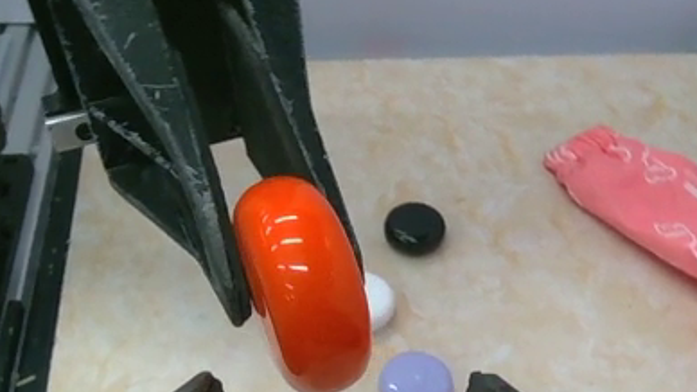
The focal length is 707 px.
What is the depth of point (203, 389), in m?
0.132
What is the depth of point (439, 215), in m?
0.561
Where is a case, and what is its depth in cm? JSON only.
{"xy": [306, 308], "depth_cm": 13.7}
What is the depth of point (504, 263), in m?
0.558
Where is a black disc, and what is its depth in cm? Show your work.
Position in the image: (417, 229)
Edge pixels: (383, 229), (446, 229)
Span in pixels = 446 - 383 = 63 px
True span ≈ 4.9 cm
Depth = focal length · true span / span in pixels = 707 · 4.9 / 63 = 55.0 cm
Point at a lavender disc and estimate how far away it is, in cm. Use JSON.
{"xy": [417, 385], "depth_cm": 45.7}
